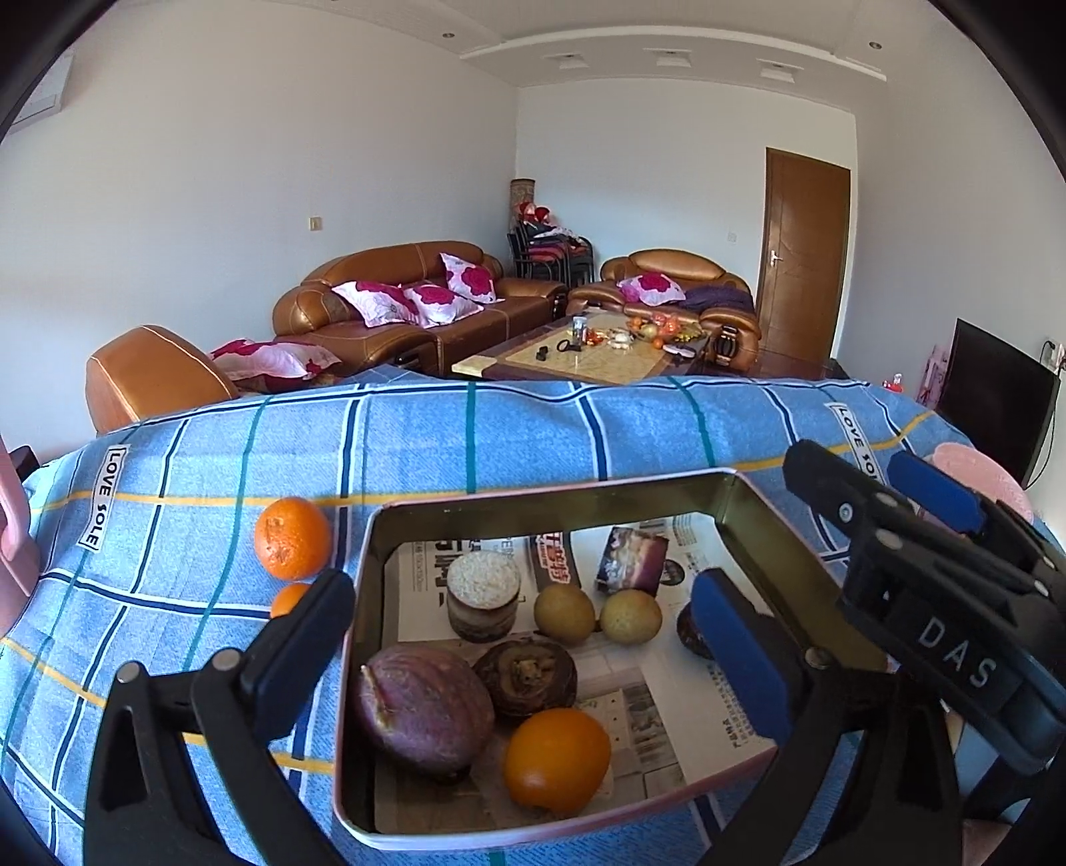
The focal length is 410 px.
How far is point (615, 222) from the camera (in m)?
3.570
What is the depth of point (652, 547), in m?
0.179
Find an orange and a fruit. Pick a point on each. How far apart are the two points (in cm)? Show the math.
Orange: at (557, 762), depth ≈ 10.0 cm
Fruit: at (564, 611), depth ≈ 16.5 cm
Gap across the image ≈ 2.9 cm
Depth gap = 16.5 − 10.0 = 6.5 cm
Distance = √(gap across the image² + depth gap²) = √(2.9² + 6.5²) = 7.1 cm
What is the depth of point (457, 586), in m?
0.165
